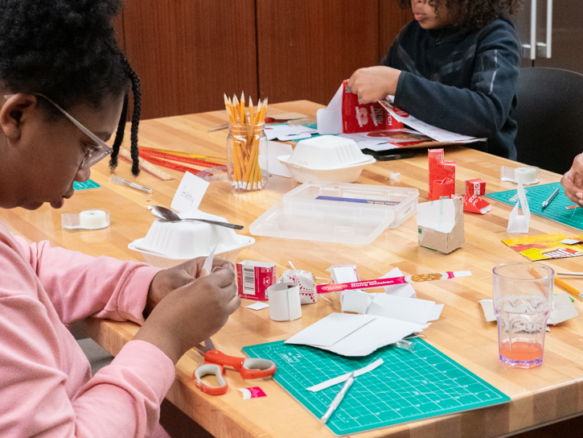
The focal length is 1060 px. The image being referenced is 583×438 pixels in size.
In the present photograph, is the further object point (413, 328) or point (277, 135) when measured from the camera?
point (277, 135)

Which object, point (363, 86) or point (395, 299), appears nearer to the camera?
point (395, 299)

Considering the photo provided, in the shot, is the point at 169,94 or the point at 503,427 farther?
the point at 169,94

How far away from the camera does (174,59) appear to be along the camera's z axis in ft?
14.0

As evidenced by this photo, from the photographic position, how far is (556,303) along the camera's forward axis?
4.73 feet

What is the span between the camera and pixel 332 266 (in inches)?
65.7

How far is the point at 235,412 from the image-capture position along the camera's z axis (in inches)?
47.1

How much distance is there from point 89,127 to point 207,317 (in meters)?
0.27

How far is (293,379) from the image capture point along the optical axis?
1.27 m

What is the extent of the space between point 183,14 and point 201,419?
3.16 meters

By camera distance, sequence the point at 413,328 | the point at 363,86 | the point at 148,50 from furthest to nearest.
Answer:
the point at 148,50 > the point at 363,86 > the point at 413,328

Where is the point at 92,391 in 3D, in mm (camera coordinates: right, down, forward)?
(-224, 194, 1209)

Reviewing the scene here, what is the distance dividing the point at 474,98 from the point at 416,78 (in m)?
0.15

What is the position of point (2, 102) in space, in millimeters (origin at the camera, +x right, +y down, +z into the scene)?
(-331, -134, 1235)

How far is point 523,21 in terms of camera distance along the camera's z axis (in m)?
4.50

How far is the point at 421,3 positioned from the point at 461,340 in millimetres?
1686

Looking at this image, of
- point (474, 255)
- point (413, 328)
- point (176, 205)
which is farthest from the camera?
point (176, 205)

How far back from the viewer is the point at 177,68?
428cm

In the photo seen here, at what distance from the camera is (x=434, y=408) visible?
45.8 inches

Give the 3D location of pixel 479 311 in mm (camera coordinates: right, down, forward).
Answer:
(264, 129, 1471)

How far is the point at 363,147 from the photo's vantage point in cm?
251

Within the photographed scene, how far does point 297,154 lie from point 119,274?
2.49 ft

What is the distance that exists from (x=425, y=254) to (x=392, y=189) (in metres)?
0.33
